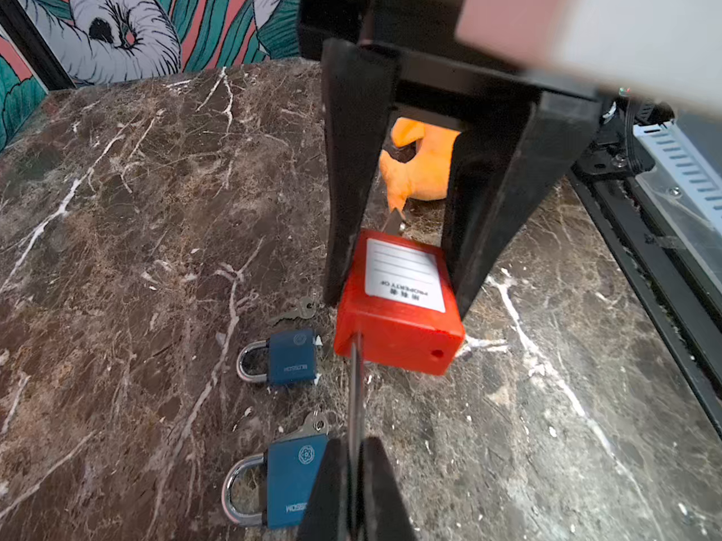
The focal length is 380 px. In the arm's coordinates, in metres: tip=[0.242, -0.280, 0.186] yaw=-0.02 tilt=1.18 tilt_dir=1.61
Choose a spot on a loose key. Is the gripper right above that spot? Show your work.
Loose key: at (295, 311)
Going straight down, the gripper lands at: (394, 535)
Gap right in the image ≈ -0.072 m
Gap up in the image ≈ 0.148 m
Image right, in the arm's axes = (cos(yaw), sin(yaw)) = (cos(-0.02), sin(-0.02)) = (1.000, -0.020)
Image up, in the arm's axes = (-sin(yaw), cos(yaw)) = (0.020, 1.000)
Move = gap right * image right + gap up * image up = -0.072 * (1.000, -0.020) + 0.148 * (0.020, 1.000) = (-0.069, 0.149) m
Target = tip + move = (0.242, -0.280) + (-0.069, 0.149) = (0.173, -0.131) m
Distance to move = sqrt((-0.069)^2 + 0.149^2) = 0.164 m
Lined up (within 0.02 m)? 0.164 >= 0.02, so no
